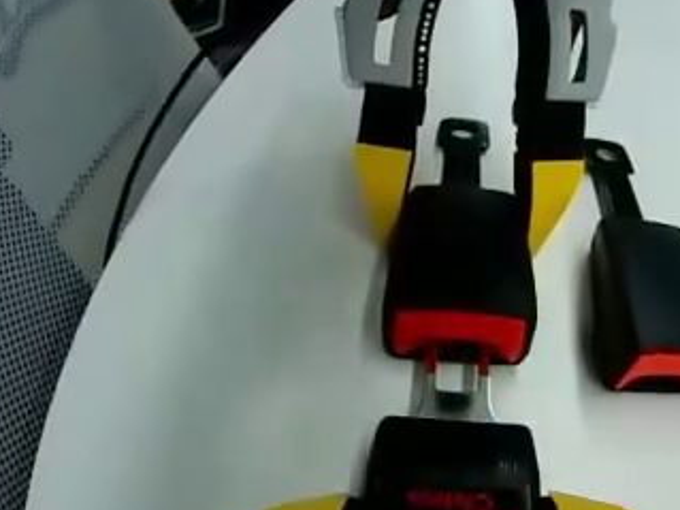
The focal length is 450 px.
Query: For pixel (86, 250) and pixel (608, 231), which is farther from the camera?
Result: Pixel (86, 250).
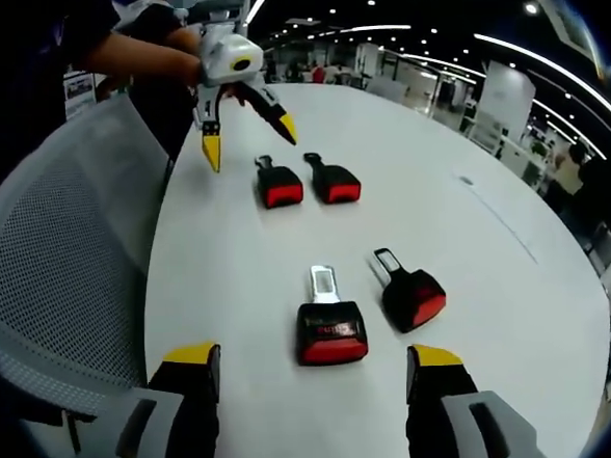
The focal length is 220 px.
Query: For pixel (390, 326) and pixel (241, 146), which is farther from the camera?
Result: Pixel (241, 146).
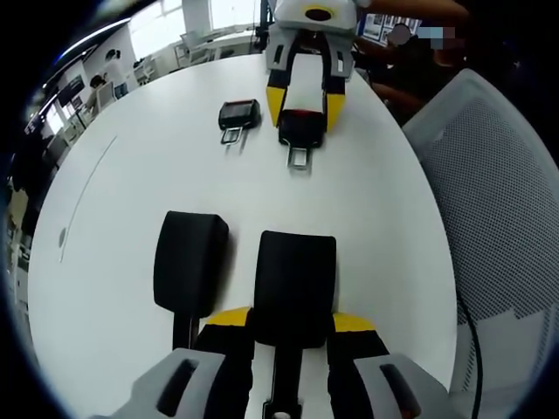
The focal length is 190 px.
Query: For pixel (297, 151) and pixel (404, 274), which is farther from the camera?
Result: Pixel (297, 151).
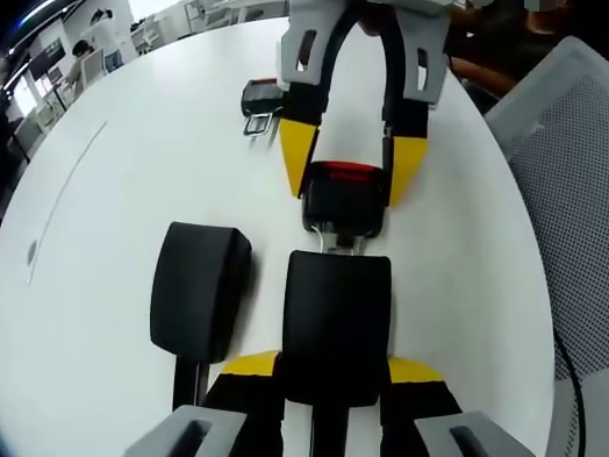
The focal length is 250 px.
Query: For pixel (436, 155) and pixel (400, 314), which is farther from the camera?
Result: Pixel (436, 155).
